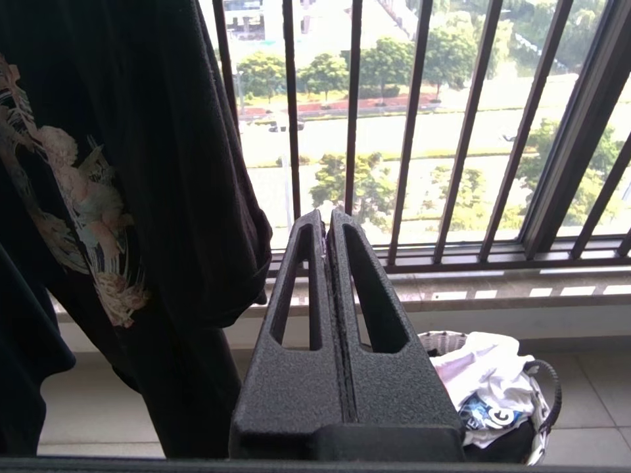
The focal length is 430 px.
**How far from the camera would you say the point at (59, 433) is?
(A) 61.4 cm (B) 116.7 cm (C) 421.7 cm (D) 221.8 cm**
B

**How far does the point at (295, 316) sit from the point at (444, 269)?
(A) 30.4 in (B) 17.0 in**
B

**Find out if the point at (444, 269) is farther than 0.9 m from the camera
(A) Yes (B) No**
A

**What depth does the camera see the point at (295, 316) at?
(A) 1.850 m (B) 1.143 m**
B

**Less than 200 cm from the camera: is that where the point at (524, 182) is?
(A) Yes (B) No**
A

